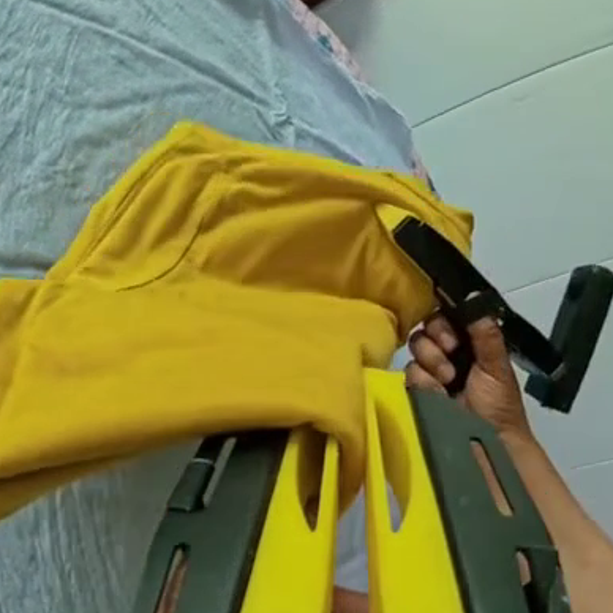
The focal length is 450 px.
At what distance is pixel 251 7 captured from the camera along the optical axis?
0.641 m

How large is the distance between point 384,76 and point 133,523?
1433mm

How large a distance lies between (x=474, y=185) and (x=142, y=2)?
1.032m

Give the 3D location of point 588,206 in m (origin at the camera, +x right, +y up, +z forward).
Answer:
(0.758, 0.303, 1.068)

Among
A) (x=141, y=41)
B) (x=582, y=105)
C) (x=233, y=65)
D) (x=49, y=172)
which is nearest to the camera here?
(x=49, y=172)

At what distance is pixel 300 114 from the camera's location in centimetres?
67.5

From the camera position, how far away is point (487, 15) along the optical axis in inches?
44.90

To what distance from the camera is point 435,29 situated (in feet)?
4.032

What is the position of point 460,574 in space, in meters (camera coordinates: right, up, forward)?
(0.026, -0.045, 0.063)

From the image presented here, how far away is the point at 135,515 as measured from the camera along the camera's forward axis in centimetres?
25.9

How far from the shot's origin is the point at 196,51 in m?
0.505

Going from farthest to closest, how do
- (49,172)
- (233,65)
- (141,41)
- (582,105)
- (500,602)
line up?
1. (582,105)
2. (233,65)
3. (141,41)
4. (49,172)
5. (500,602)

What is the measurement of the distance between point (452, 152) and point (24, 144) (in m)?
1.203

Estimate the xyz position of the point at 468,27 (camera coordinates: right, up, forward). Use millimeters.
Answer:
(460, 863, 1176)

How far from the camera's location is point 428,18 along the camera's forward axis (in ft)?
4.048

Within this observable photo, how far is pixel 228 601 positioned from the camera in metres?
0.060

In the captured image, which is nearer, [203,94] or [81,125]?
[81,125]

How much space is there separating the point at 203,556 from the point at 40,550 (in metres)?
0.214

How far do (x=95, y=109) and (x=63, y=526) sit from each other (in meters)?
0.330

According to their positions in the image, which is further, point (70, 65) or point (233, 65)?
point (233, 65)

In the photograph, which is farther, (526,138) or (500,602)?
(526,138)

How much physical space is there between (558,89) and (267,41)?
2.878 feet

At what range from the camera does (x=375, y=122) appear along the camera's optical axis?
0.948m
